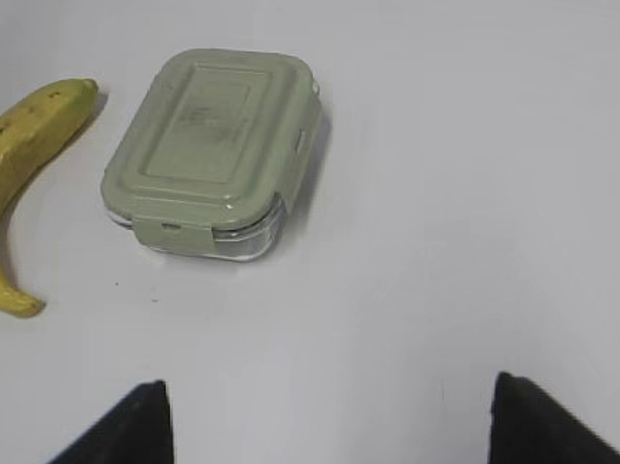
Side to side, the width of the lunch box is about 4.3 inches.
